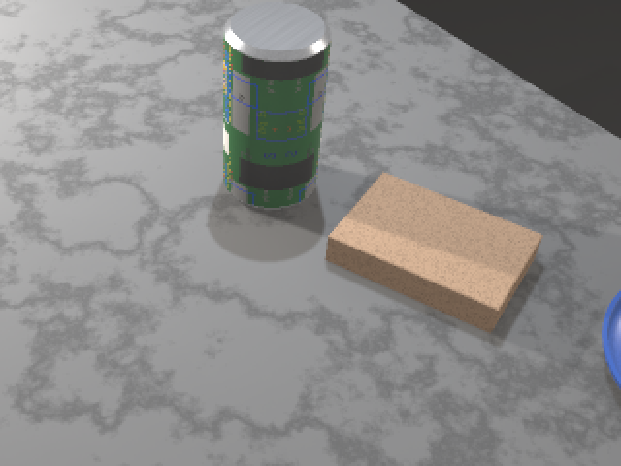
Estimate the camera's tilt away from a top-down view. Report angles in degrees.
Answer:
48°
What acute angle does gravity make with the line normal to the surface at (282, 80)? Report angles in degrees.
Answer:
90°
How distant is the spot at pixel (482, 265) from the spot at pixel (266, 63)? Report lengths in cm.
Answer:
17.9 centimeters
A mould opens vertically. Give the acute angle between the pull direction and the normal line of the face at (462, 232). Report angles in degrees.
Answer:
0°
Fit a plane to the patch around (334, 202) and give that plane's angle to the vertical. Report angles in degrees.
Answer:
90°
